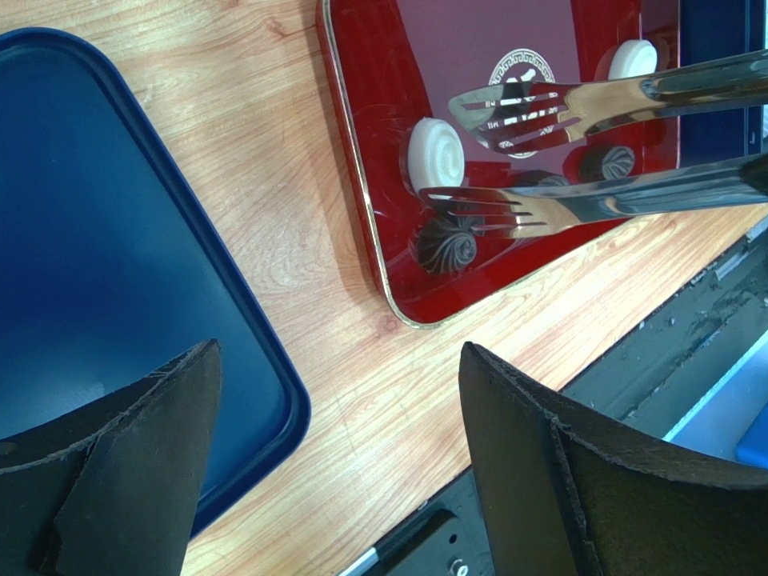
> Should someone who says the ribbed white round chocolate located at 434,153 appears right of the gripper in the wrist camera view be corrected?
no
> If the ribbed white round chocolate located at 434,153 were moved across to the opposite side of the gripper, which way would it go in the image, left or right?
left
